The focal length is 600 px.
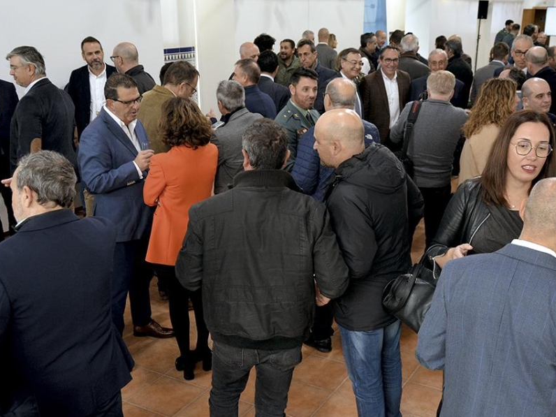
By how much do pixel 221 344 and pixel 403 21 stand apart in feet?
44.2

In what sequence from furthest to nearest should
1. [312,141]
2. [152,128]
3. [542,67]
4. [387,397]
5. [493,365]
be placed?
1. [542,67]
2. [152,128]
3. [312,141]
4. [387,397]
5. [493,365]

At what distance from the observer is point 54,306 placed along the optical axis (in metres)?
1.94

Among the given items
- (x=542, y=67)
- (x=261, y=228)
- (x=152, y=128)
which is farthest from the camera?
(x=542, y=67)

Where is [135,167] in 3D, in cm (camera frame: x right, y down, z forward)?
(-77, -22, 330)

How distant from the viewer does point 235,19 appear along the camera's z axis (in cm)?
849

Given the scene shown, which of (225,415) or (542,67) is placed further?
(542,67)

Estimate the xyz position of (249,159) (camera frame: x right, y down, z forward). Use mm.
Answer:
(-110, -188, 2320)

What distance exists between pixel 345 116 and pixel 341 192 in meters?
0.32

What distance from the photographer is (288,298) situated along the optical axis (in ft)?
7.57

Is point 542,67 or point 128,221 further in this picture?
point 542,67

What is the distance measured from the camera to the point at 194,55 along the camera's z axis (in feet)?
26.7

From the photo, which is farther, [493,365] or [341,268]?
[341,268]

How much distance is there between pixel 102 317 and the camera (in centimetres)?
209

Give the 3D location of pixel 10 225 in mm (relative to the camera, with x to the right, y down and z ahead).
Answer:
(-2371, 155, 5498)

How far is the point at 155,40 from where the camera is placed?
684cm

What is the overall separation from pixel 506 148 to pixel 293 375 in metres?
1.85

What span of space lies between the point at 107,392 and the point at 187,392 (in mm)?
1282

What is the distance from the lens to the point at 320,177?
3.30m

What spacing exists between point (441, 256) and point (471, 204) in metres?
0.28

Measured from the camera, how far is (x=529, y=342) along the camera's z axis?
150 centimetres

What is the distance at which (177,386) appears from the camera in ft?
11.2

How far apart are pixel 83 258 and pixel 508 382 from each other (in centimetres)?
135
